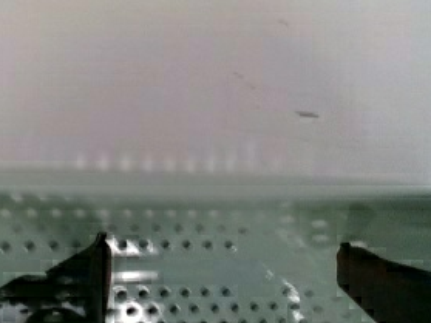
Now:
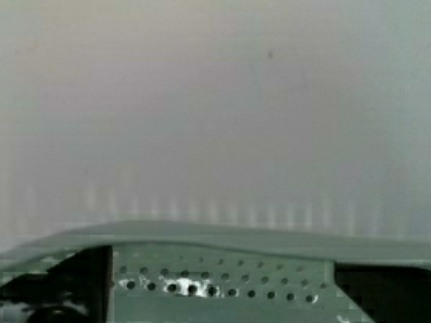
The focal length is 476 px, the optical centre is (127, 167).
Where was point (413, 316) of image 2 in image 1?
on the gripper
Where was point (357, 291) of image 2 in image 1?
on the gripper
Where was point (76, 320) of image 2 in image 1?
on the gripper
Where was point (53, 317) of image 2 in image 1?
on the gripper
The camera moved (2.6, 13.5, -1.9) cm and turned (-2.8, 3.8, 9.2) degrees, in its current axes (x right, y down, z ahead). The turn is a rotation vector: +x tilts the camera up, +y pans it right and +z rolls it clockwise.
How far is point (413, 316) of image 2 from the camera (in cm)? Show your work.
Same point in image 1: it moves with the camera, so can't triangulate
Depth by eye ≈ 12.7 cm
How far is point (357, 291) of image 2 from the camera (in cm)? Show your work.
Same point in image 1: it moves with the camera, so can't triangulate
Depth by eye ≈ 15.4 cm
